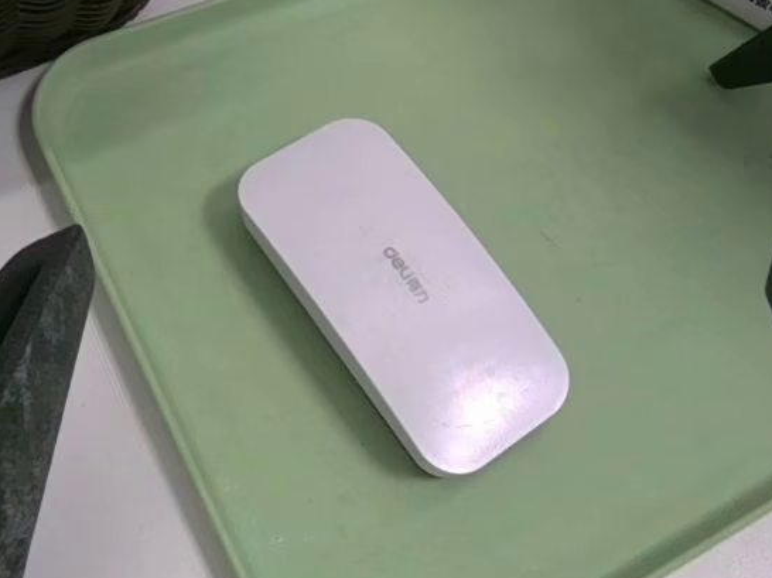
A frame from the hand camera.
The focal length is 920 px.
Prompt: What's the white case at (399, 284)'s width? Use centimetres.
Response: approximately 6.2cm

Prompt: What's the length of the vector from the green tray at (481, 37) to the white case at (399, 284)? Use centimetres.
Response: approximately 13.9cm

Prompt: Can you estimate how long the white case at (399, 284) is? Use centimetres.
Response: approximately 12.8cm

